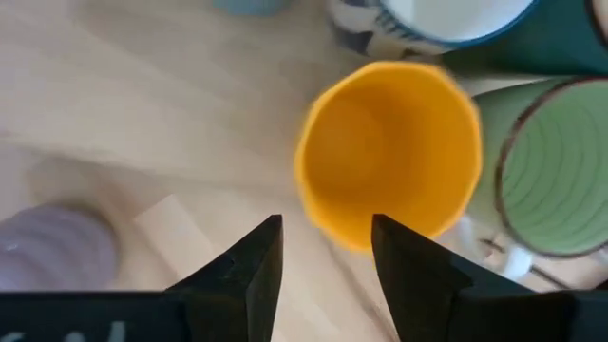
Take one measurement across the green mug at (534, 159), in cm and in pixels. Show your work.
Actual size ≈ 9.3 cm
Edges: (534, 83), (534, 253)
Size in the image = 253 − 83 = 170 px
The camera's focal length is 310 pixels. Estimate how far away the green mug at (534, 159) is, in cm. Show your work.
Depth = focal length × actual size / size in the image = 310 × 9.3 / 170 = 17.0 cm
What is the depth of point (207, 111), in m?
0.225
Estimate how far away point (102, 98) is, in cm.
21.2
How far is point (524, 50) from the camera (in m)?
0.161
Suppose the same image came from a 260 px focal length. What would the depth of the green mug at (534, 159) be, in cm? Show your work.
Depth = focal length × actual size / size in the image = 260 × 9.3 / 170 = 14.2 cm
